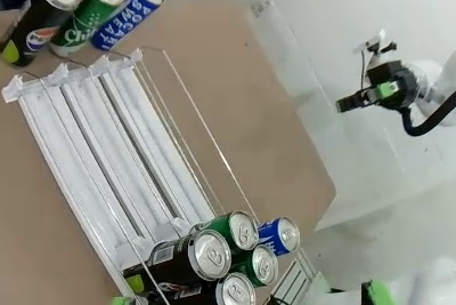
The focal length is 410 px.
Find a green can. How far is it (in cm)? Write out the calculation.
Location: (236, 225)
Edge pixels: (220, 216), (234, 254)
Apparent size = sqrt((234 - 220)^2 + (254 - 216)^2) = 40 px
Real size ≈ 4.9 cm
Distance from the camera = focal length * real size / apparent size = 410 * 4.9 / 40 = 50.2 cm
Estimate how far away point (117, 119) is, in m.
0.569
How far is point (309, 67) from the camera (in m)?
2.019
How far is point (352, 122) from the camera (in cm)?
202.2
